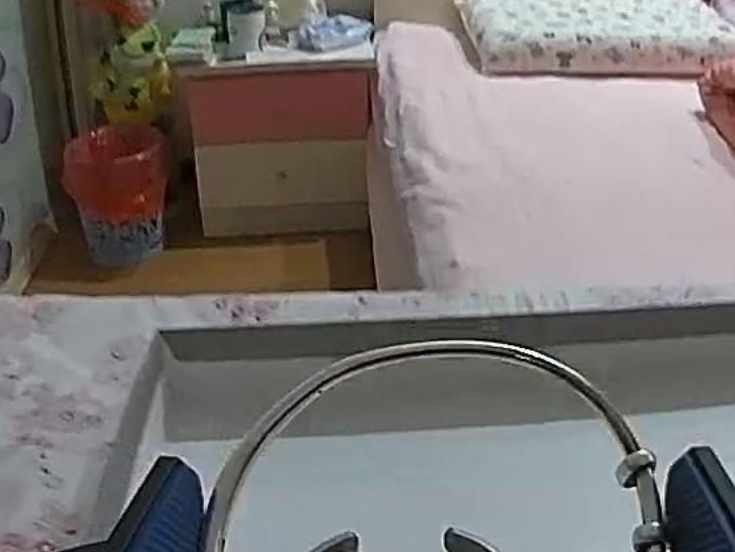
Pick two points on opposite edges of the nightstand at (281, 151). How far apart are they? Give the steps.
Actual size ≈ 46.6 cm
Opposite edges: (276, 48), (286, 232)
Size in pixels = sqrt((286 - 276)^2 + (232 - 48)^2) = 184 px
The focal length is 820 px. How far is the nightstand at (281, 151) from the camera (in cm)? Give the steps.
Distance = focal length * actual size / size in pixels = 820 * 46.6 / 184 = 207.7 cm
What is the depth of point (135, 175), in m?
1.86
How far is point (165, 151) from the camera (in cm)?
193.9
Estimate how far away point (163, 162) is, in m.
1.92
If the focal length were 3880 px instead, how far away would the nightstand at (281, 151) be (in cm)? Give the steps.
Distance = focal length * actual size / size in pixels = 3880 * 46.6 / 184 = 982.7 cm
